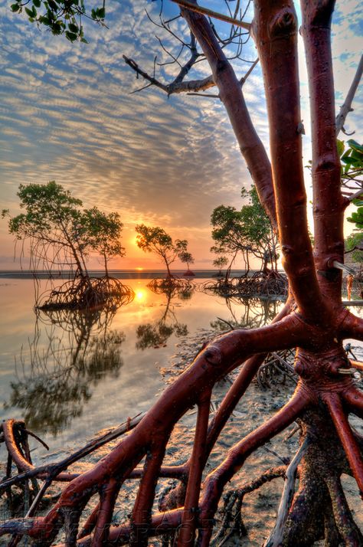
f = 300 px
<question>Estimate depth: the tree branch at (235, 109).</question>
<answer>1.59 m.</answer>
<question>Give your best guess for how wide the tree branch at (235, 109) is.</question>
<answer>0.10 m.</answer>
